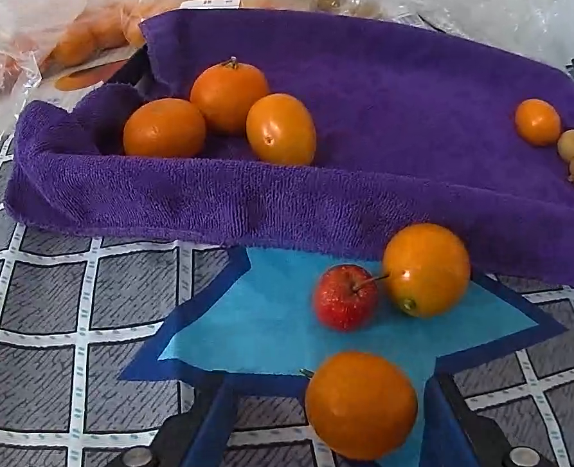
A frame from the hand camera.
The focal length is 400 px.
Can you tell how far the purple towel at x=402, y=122 is from the camera (inches)?
=> 8.9 inches
The surface at x=492, y=458 nearer to the lens than the surface at x=160, y=197?
=> yes
Which is further off, the surface at x=354, y=294 or the surface at x=49, y=45?
=> the surface at x=49, y=45
Tell me the distance from the viewpoint to the surface at x=491, y=122. I need it in inches.
=> 9.5 inches
Relative to the camera, is the surface at x=155, y=56 nearer than the surface at x=572, y=25?
=> yes
What is the direct line distance between the surface at x=491, y=122 and the purple towel at x=402, y=122 (inches)?
=> 2.9 inches
distance the surface at x=155, y=56 and the surface at x=572, y=25
I need it in inches.
=> 20.8 inches
